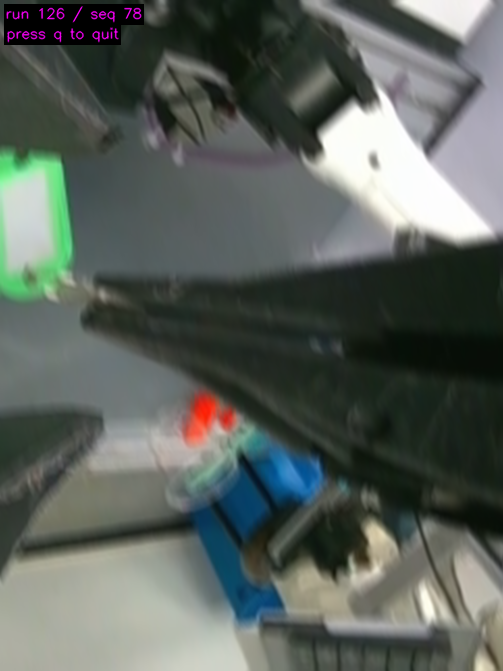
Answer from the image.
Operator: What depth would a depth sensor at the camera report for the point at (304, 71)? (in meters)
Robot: Approximately 0.5 meters.
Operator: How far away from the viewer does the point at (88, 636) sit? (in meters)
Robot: It's about 2.4 meters away.
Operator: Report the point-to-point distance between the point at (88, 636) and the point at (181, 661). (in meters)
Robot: ~0.3 meters
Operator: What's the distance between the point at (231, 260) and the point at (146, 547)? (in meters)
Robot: Approximately 2.1 meters.
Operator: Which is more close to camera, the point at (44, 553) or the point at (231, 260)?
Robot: The point at (231, 260) is the nearer one.
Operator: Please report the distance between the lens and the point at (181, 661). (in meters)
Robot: 2.5 meters from the camera.
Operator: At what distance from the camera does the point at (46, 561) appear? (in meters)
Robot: 2.5 meters or so.
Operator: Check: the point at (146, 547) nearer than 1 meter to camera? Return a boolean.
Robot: false
